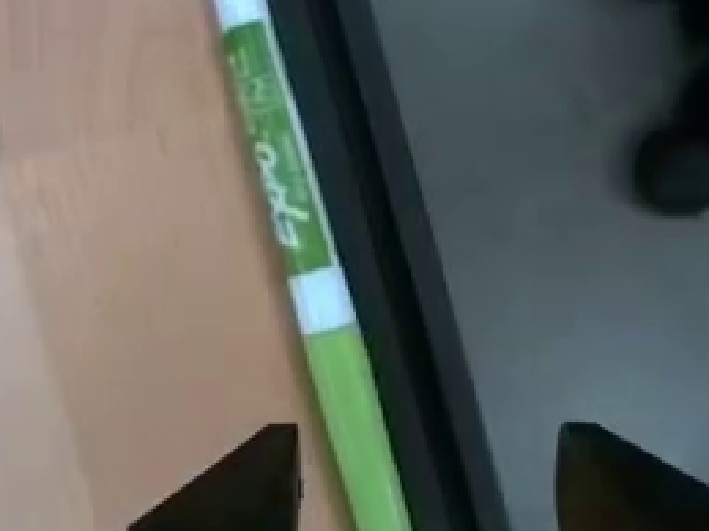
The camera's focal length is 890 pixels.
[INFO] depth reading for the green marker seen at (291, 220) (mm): 170
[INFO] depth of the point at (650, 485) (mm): 85
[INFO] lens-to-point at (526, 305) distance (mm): 181
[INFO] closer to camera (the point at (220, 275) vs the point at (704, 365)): point at (220, 275)
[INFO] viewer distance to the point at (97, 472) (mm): 162
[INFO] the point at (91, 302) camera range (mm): 163
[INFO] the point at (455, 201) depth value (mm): 178
